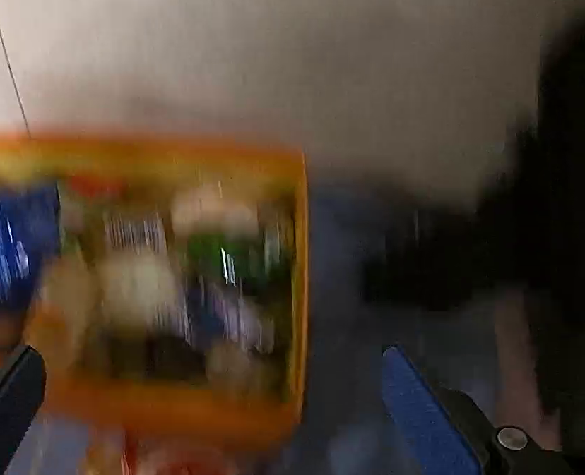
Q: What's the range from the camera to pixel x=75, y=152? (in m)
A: Roughly 0.350m.
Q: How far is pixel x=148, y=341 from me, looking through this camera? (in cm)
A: Pixel x=148, y=341 sits about 30.5cm away.
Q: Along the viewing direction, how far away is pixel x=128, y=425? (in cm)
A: 24.9cm.
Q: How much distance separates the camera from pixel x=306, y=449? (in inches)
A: Around 11.7in.
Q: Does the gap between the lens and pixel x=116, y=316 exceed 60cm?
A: No.
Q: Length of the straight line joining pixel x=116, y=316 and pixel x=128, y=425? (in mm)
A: roughly 88mm
